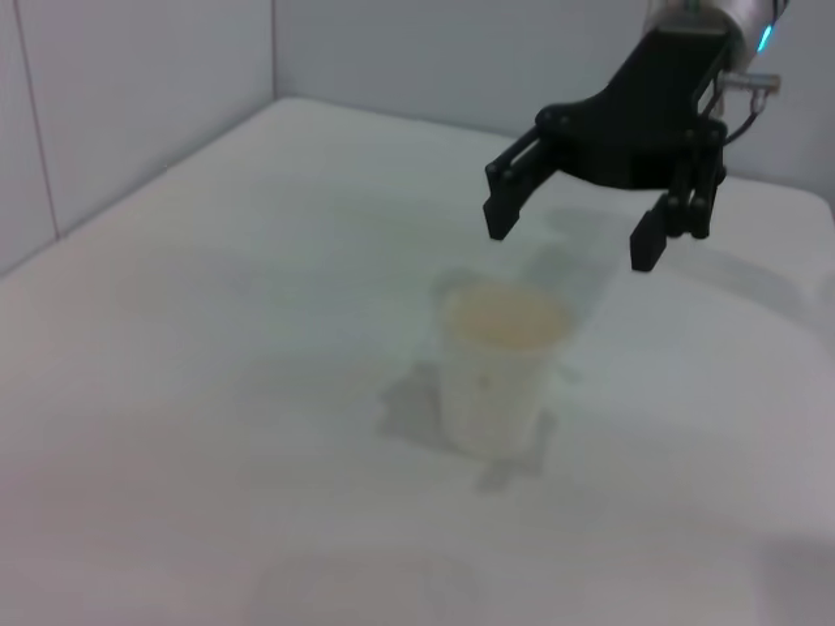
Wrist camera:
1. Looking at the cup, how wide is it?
Around 5.8 centimetres.
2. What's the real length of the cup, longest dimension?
Around 9.8 centimetres.
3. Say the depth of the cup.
Around 43.7 centimetres.
